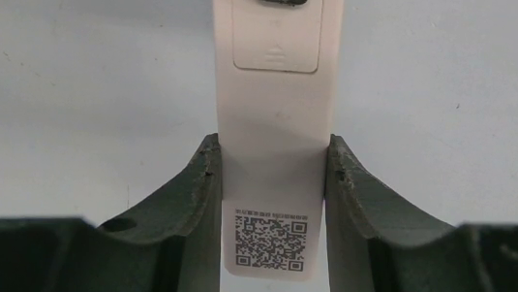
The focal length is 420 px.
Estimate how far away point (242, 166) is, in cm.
13.3
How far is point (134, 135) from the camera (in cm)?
30.1
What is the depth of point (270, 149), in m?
0.129
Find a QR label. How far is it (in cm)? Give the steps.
Location: (269, 239)
Endpoints: (236, 237), (305, 244)
Size in the image = √((305 - 236)² + (244 - 237)²) = 69 px
Actual size ≈ 2.5 cm
Depth = focal length × actual size / size in the image = 420 × 2.5 / 69 = 15.2 cm
